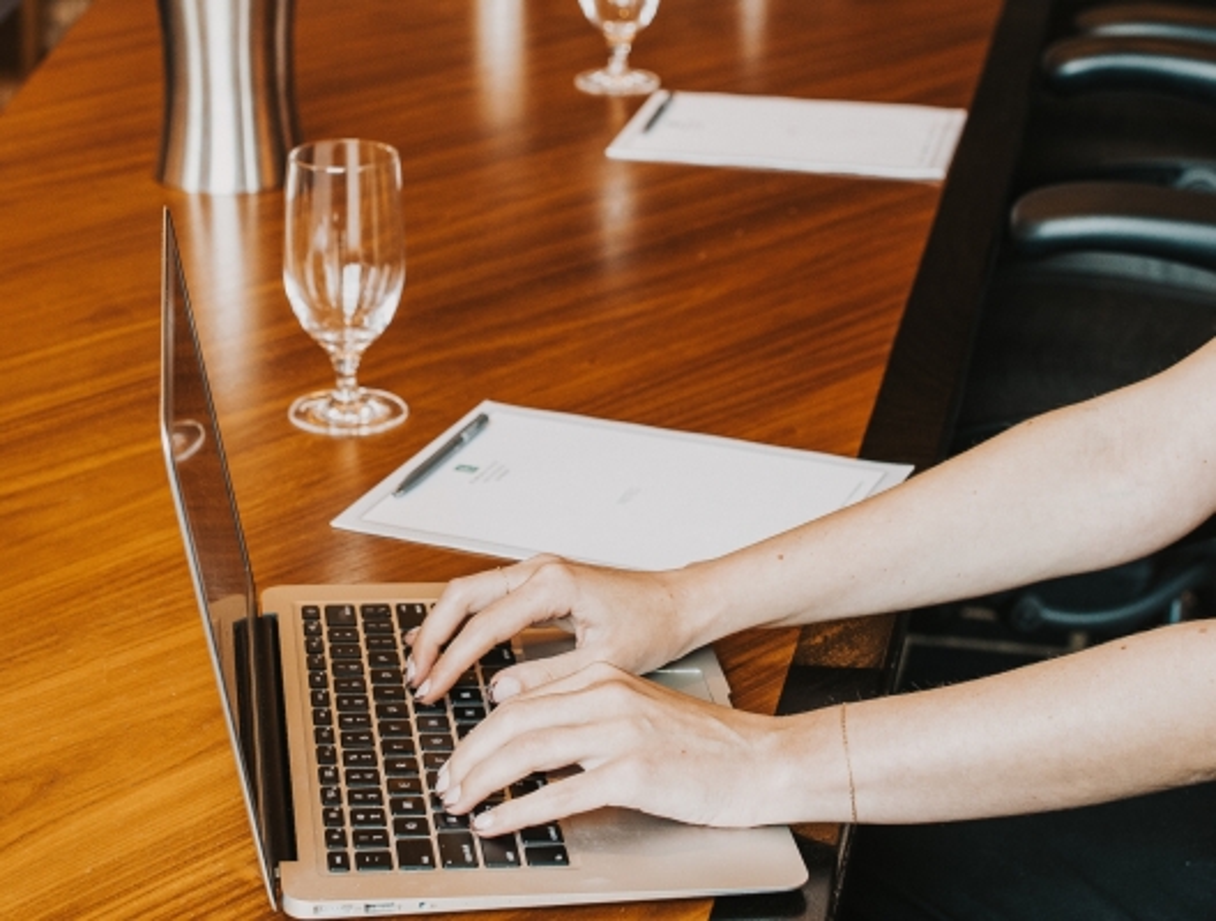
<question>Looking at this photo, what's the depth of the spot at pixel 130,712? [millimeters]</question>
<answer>1294mm</answer>
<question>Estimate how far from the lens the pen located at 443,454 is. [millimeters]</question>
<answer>1531mm</answer>
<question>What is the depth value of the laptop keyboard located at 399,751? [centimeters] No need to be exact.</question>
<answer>125cm</answer>
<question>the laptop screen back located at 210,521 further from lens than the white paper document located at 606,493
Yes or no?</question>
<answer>no</answer>
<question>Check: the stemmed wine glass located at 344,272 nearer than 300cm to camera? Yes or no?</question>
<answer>yes</answer>
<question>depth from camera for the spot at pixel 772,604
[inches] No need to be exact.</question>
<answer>54in</answer>
